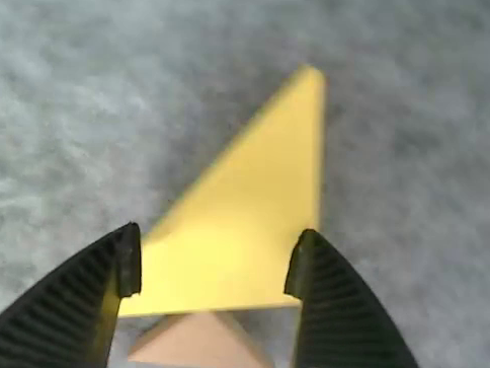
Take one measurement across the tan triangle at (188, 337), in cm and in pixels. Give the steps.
Real span ≈ 4.0 cm
Edges: (145, 333), (261, 346)
Span in the image = √((261 − 145)² + (346 − 333)²) = 117 px
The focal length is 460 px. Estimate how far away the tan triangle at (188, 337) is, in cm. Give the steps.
Depth = focal length × real span / span in the image = 460 × 4.0 / 117 = 15.7 cm
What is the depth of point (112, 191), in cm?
13.2
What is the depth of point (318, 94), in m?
0.11
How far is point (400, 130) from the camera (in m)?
0.12
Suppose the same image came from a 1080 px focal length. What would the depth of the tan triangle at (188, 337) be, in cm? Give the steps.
Depth = focal length × real span / span in the image = 1080 × 4.0 / 117 = 36.9 cm
